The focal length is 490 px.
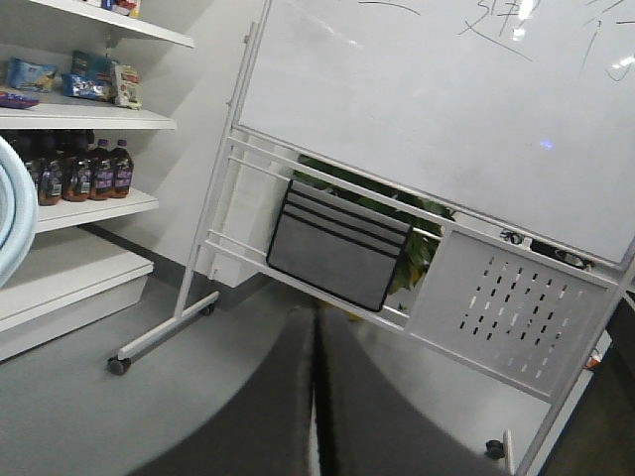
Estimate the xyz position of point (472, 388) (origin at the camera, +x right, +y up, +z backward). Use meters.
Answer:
(0.691, -0.729, -2.179)

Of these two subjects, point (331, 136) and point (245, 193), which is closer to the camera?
point (331, 136)

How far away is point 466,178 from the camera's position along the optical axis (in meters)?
1.33

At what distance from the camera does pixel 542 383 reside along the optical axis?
1.39m

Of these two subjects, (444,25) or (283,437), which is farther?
(444,25)

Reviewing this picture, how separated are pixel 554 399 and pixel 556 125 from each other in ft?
2.48

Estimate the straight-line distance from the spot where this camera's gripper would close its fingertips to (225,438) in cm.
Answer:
5.6

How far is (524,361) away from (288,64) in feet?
3.54

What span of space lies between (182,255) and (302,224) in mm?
789

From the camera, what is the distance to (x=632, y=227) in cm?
123.5

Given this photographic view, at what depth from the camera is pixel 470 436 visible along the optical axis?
1837 mm

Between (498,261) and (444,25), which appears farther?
(498,261)

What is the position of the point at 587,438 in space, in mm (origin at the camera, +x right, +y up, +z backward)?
(696, -553, -1265)

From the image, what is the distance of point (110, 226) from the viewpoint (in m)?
2.15

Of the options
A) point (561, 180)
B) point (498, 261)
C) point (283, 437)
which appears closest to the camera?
point (283, 437)

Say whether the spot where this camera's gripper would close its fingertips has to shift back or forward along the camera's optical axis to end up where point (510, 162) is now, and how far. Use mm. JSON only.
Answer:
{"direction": "forward", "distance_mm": 1169}

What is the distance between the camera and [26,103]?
48.26 inches

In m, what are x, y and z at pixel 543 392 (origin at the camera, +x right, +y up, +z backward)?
(0.639, -0.476, -1.393)

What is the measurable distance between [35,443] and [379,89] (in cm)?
126.6

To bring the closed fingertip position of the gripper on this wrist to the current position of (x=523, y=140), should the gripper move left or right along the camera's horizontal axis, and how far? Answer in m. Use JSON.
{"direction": "right", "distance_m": 0.533}

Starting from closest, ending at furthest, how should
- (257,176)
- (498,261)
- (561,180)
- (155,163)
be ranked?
(561,180) → (498,261) → (257,176) → (155,163)

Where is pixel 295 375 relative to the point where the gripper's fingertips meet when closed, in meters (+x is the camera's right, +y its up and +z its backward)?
(-0.004, 0.004, 0.036)

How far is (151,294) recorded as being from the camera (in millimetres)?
2045

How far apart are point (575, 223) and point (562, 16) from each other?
1.680ft

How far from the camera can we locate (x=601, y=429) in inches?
47.78

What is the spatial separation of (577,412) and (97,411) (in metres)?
1.33

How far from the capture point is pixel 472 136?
1304 millimetres
